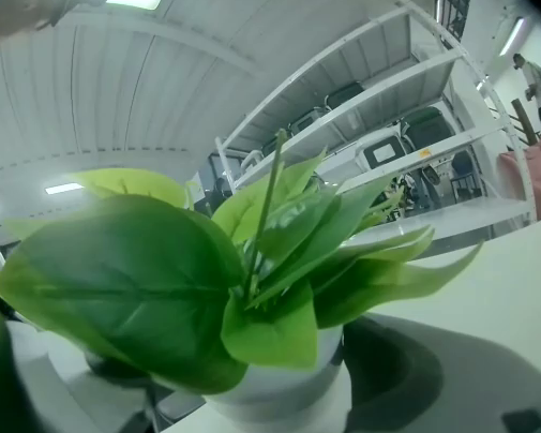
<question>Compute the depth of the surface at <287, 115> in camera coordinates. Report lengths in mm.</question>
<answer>1354 mm.</answer>
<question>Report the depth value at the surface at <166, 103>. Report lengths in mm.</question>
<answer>1599 mm.</answer>
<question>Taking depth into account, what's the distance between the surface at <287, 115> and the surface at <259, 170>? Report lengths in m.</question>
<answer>0.600 m.</answer>
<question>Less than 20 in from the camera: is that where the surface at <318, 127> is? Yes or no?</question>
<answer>No.</answer>
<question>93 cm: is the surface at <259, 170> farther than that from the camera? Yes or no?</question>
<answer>Yes.</answer>
